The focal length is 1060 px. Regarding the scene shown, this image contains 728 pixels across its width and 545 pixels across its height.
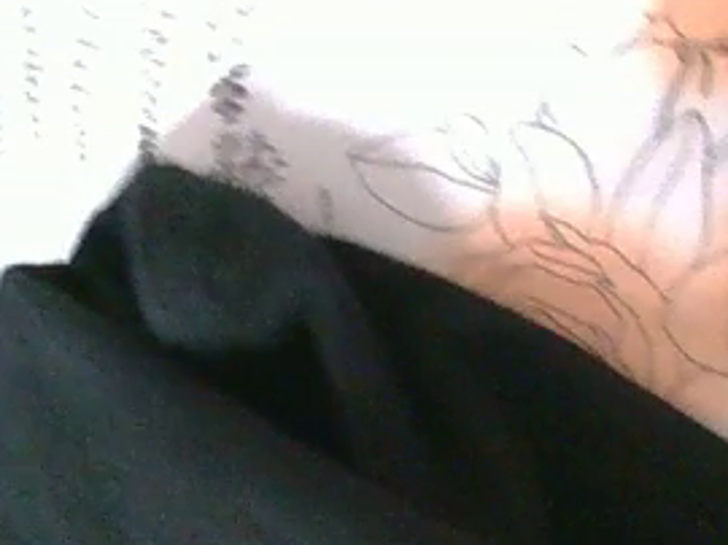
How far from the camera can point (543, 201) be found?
0.138 metres

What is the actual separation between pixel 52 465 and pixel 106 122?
0.062 metres

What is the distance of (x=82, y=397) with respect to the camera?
0.173 metres

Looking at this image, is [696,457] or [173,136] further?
[173,136]

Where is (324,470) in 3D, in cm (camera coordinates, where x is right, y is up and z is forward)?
(-0.5, -2.7, 14.1)

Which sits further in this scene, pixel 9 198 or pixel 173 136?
pixel 9 198

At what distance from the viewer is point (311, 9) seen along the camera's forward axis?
16.3cm

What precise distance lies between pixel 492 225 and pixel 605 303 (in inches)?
0.77

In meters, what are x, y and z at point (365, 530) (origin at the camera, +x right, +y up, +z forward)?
(0.000, -0.033, 0.135)

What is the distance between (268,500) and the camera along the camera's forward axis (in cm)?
14.5

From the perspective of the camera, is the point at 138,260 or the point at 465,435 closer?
the point at 465,435

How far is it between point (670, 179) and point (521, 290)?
25mm

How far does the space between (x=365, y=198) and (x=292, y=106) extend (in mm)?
21

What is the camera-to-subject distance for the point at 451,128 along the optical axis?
14.7 cm

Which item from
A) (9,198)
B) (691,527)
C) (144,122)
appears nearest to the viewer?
(691,527)

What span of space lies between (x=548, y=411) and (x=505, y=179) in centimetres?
3.2

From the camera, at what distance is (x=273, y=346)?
15.2cm

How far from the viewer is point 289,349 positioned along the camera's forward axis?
5.92 inches

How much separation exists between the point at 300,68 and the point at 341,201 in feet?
0.073

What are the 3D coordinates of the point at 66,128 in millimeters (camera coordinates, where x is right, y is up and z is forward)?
(-57, 27, 201)

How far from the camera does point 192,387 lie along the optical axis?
15.9cm

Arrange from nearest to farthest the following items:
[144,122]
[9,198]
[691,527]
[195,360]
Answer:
[691,527]
[195,360]
[144,122]
[9,198]

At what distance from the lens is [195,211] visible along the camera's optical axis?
0.542ft
